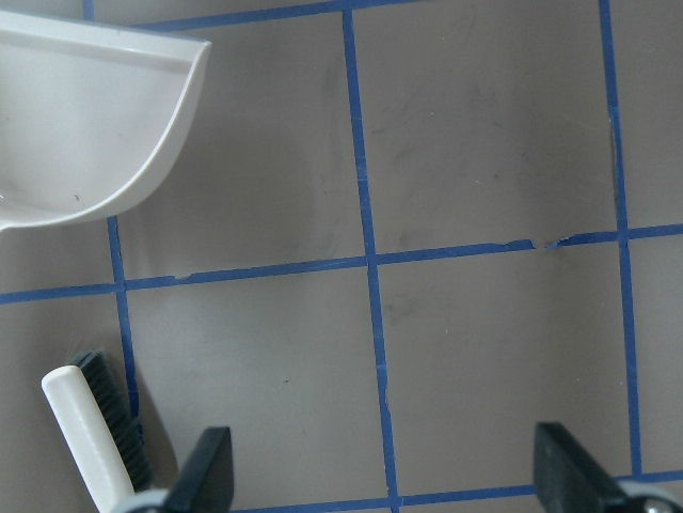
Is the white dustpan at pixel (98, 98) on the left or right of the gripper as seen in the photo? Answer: Left.
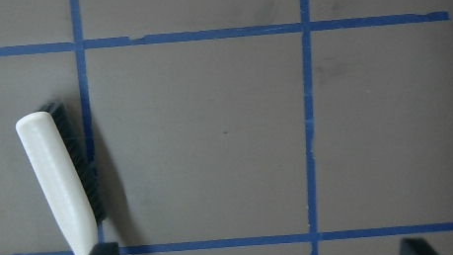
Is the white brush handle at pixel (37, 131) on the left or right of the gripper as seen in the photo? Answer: Left.
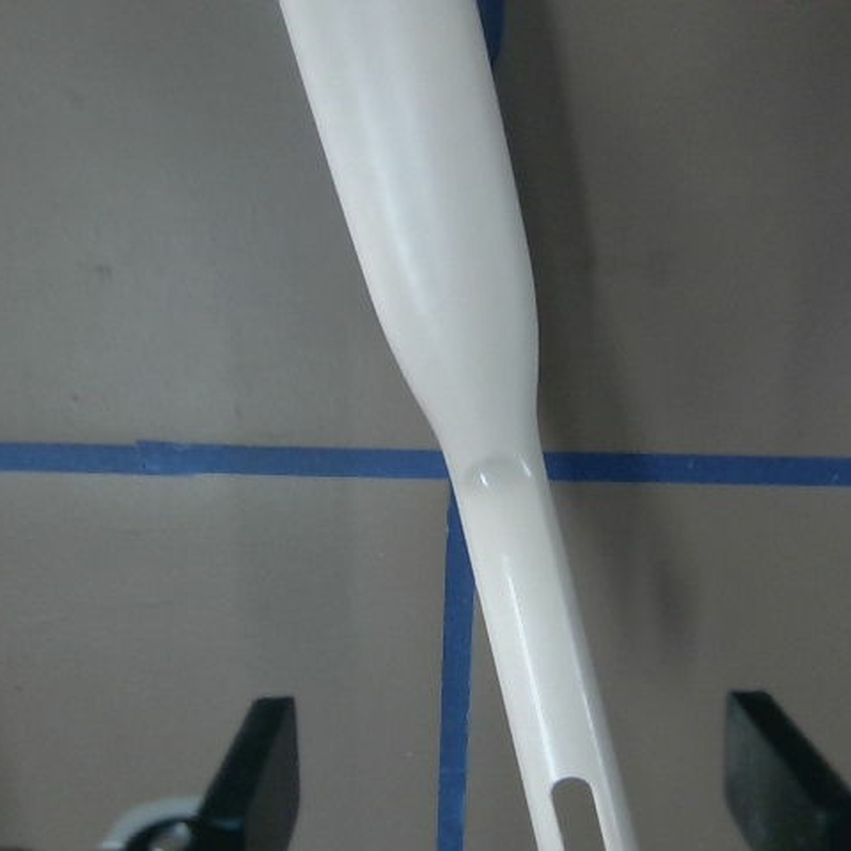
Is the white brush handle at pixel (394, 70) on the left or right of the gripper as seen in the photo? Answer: Left.
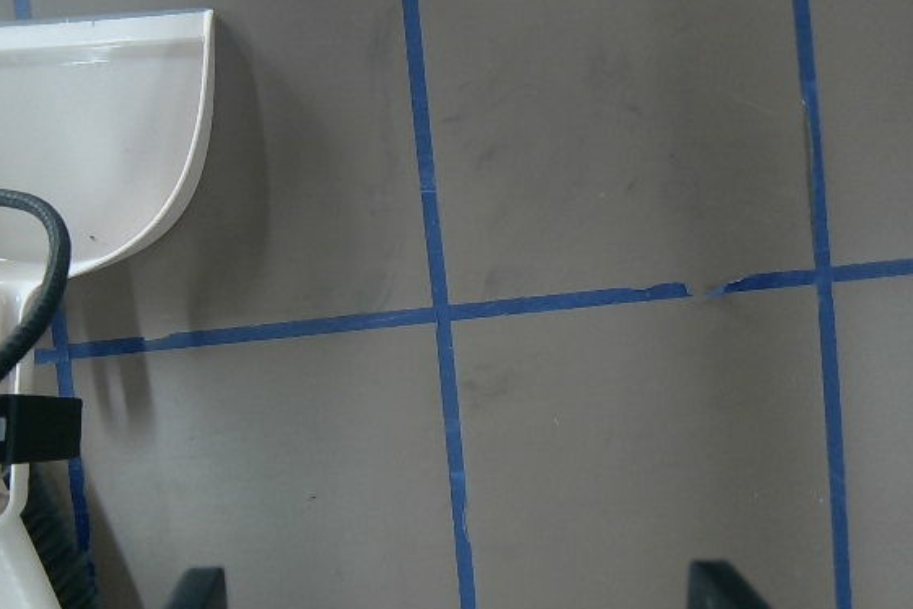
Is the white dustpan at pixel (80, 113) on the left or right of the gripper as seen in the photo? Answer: Left.
